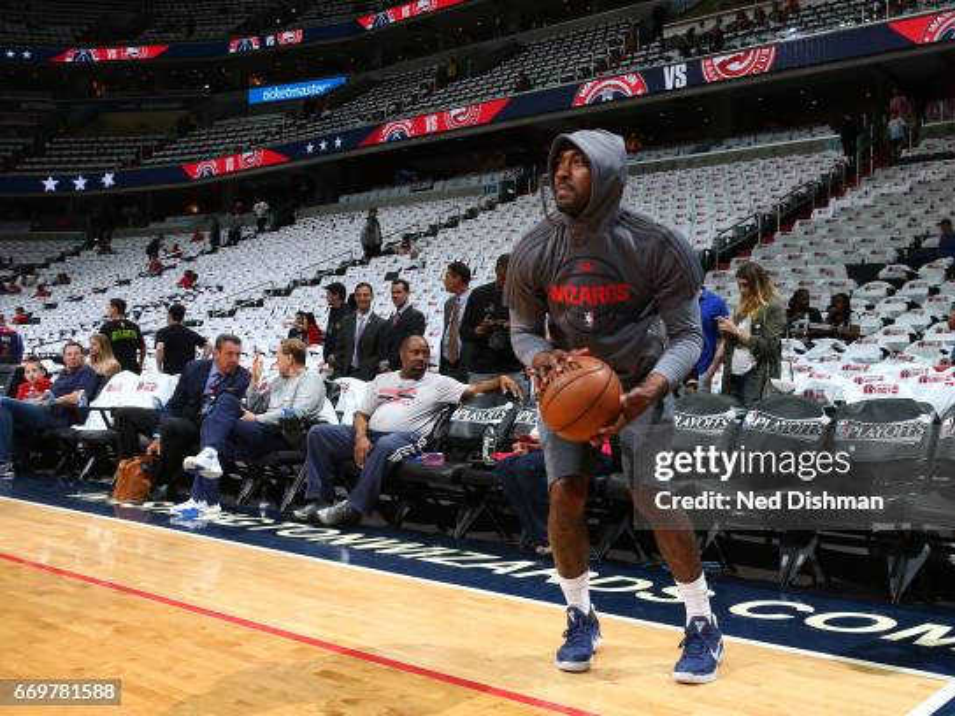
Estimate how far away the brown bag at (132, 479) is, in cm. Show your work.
Endpoints: (134, 456), (134, 504)
Actual size ≈ 34.0 cm
Size in the image = 504 - 456 = 48 px
Focal length ≈ 1020 px
Distance = focal length × actual size / size in the image = 1020 × 34.0 / 48 = 722.5 cm
